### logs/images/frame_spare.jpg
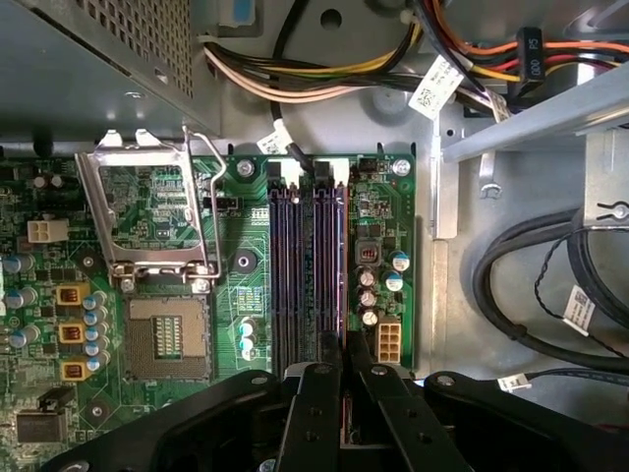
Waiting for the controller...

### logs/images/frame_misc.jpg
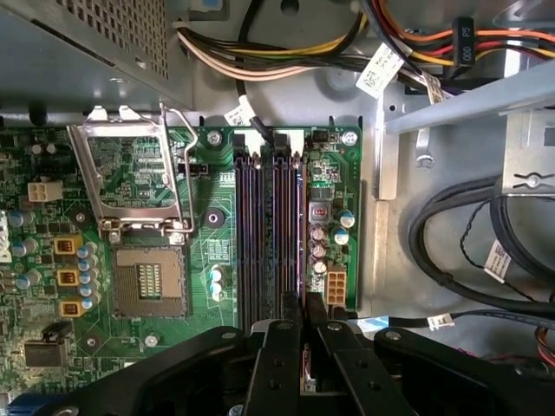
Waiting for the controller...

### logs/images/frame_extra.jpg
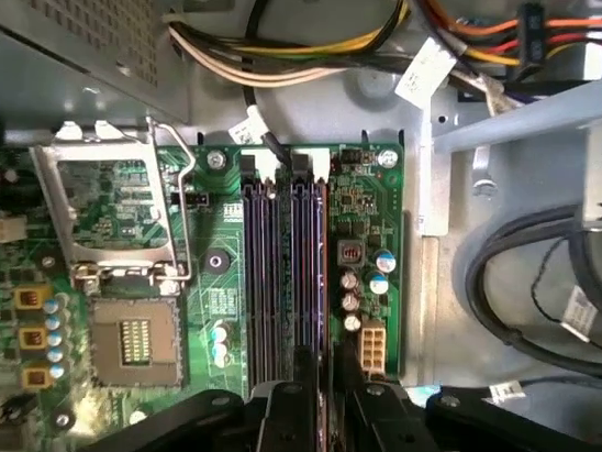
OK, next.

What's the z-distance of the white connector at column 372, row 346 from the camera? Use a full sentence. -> The depth of the white connector at column 372, row 346 is 180 mm.
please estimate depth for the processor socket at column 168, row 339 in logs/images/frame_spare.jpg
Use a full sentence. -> The camera is separated from the processor socket at column 168, row 339 in logs/images/frame_spare.jpg by 186 mm.
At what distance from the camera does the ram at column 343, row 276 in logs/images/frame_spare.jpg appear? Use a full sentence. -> The camera is separated from the ram at column 343, row 276 in logs/images/frame_spare.jpg by 169 mm.
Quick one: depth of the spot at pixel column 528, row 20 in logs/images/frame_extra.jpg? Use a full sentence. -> The range from the camera to the spot at pixel column 528, row 20 in logs/images/frame_extra.jpg is 155 mm.
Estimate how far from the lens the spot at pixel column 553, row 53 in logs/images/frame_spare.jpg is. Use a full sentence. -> The spot at pixel column 553, row 53 in logs/images/frame_spare.jpg appears at a camera distance of 155 mm.
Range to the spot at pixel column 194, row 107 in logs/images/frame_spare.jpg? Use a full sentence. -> From the lens, the spot at pixel column 194, row 107 in logs/images/frame_spare.jpg is about 147 mm away.
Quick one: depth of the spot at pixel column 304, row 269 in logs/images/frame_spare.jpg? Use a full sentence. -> The depth of the spot at pixel column 304, row 269 in logs/images/frame_spare.jpg is 176 mm.
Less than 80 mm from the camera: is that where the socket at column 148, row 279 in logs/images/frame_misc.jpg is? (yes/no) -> no
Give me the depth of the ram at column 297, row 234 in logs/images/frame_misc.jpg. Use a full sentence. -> The ram at column 297, row 234 in logs/images/frame_misc.jpg is at a depth of 183 mm.
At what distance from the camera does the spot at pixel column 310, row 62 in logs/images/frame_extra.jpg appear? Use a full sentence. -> Looking through the camera, the spot at pixel column 310, row 62 in logs/images/frame_extra.jpg is about 181 mm away.
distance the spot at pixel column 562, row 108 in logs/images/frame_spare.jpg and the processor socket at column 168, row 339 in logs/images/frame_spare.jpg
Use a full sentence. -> distance from the spot at pixel column 562, row 108 in logs/images/frame_spare.jpg to the processor socket at column 168, row 339 in logs/images/frame_spare.jpg is roughly 179 mm
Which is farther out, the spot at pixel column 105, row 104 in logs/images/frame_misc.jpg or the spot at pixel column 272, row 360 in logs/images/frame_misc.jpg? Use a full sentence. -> Of the two, the spot at pixel column 105, row 104 in logs/images/frame_misc.jpg and the spot at pixel column 272, row 360 in logs/images/frame_misc.jpg, the farther is the spot at pixel column 105, row 104 in logs/images/frame_misc.jpg.
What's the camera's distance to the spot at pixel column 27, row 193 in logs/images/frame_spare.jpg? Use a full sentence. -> The distance between the lens and the spot at pixel column 27, row 193 in logs/images/frame_spare.jpg is 181 mm.
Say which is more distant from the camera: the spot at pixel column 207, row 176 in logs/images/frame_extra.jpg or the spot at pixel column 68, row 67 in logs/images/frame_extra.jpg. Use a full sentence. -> Given the spot at pixel column 207, row 176 in logs/images/frame_extra.jpg and the spot at pixel column 68, row 67 in logs/images/frame_extra.jpg, the farther one from the lens is the spot at pixel column 207, row 176 in logs/images/frame_extra.jpg.
